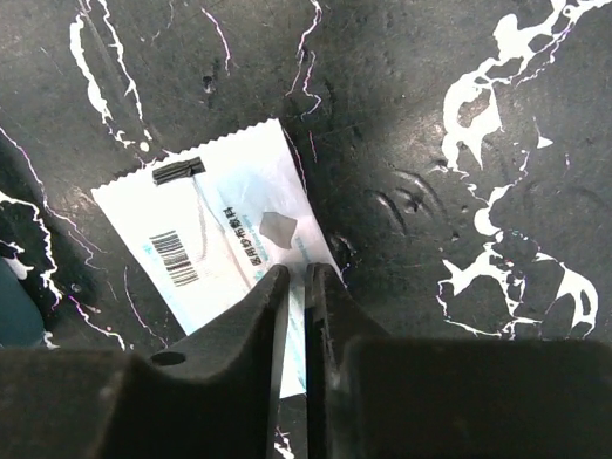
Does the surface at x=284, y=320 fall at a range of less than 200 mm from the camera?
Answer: yep
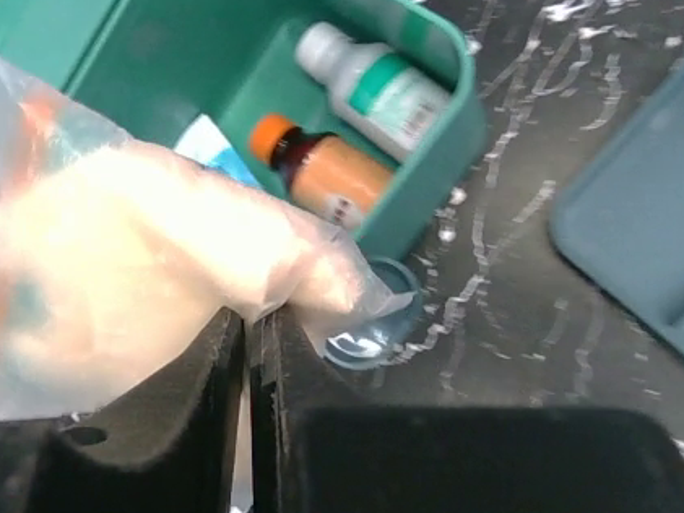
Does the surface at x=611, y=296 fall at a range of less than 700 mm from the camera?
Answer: yep
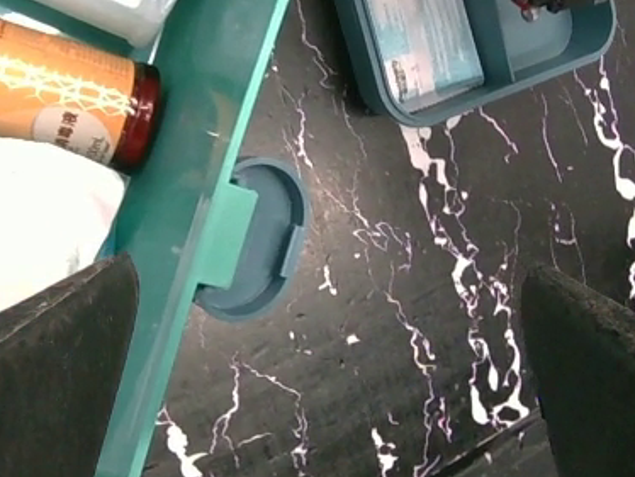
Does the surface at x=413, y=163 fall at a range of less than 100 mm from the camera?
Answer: nope
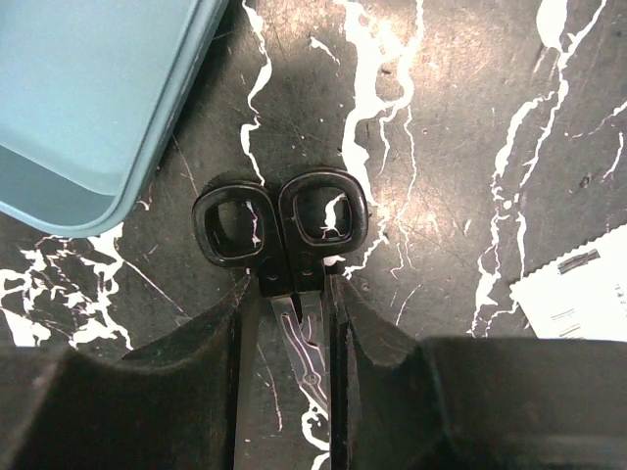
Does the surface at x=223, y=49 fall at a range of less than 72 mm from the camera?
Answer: nope
